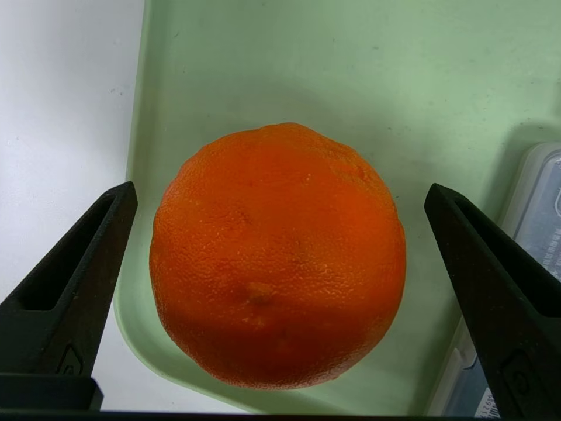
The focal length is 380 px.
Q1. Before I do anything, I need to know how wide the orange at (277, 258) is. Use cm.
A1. Probably around 6.2 cm.

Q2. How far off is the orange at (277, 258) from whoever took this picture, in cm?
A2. 7.9 cm, roughly.

